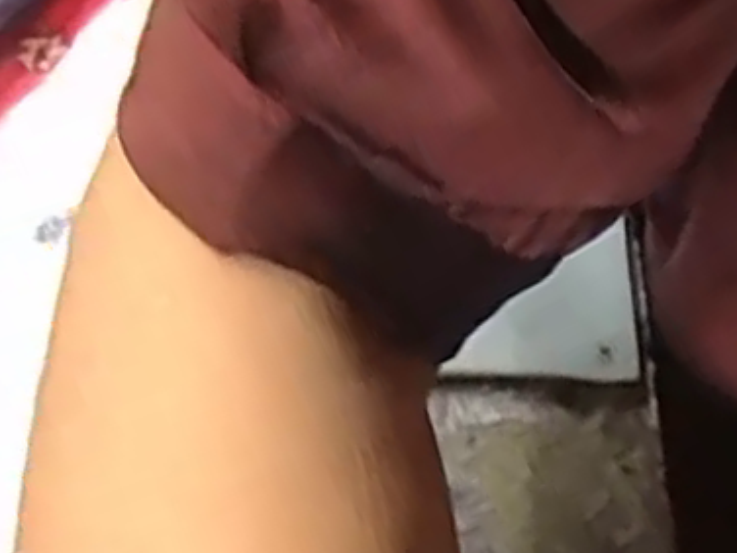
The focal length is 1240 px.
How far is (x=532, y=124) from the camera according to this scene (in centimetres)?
18.4

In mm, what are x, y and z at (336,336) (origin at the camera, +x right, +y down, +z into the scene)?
(-5, 9, 197)

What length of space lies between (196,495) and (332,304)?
37 millimetres

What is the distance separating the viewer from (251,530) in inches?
7.11

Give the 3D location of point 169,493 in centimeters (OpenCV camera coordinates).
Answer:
(-2.8, 3.1, 18.2)

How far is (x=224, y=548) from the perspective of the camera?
18.0cm

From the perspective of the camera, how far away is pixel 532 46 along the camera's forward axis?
0.588ft

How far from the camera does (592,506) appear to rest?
0.342 metres

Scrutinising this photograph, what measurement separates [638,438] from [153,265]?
0.192 meters

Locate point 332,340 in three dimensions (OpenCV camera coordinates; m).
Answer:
(-0.006, 0.010, 0.196)

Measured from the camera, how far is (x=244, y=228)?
195 millimetres

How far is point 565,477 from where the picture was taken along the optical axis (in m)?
0.346

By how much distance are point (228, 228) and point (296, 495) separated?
1.67 inches

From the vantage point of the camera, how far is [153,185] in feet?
0.667

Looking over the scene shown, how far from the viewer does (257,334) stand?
19.1cm

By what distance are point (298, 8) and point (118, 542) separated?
3.16 inches
